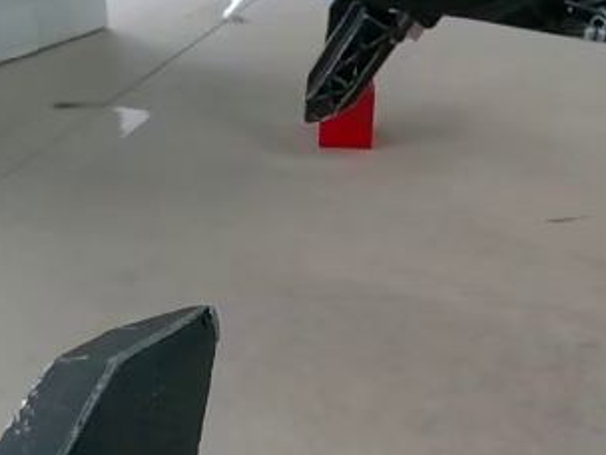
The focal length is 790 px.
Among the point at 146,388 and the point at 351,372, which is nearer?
the point at 146,388

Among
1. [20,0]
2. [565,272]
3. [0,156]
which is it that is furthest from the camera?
[20,0]

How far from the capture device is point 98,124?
45.8 cm

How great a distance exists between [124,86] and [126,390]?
446mm

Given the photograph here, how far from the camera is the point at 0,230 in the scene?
36.5cm

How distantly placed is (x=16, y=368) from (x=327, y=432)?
0.369 feet

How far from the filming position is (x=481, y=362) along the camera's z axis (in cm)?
28.7

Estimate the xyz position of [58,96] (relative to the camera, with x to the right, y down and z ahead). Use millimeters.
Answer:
(-140, -75, 488)

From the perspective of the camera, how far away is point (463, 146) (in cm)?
44.2

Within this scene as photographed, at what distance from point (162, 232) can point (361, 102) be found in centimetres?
13.1

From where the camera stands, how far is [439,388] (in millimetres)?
275

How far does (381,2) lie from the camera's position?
37.2 cm

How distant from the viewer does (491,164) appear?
425 mm

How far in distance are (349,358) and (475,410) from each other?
0.051 metres

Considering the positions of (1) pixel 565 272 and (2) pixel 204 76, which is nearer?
(1) pixel 565 272

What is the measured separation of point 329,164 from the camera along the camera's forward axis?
42.2 centimetres

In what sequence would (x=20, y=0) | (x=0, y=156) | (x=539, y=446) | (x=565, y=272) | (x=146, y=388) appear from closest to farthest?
1. (x=146, y=388)
2. (x=539, y=446)
3. (x=565, y=272)
4. (x=0, y=156)
5. (x=20, y=0)

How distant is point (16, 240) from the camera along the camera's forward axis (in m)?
0.357

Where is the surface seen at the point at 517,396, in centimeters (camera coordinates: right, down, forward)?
(7.6, 6.0, 27.0)

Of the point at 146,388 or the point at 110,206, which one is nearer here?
the point at 146,388

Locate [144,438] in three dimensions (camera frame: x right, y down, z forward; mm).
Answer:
(-15, 21, 79)

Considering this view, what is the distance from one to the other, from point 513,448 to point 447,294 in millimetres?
87
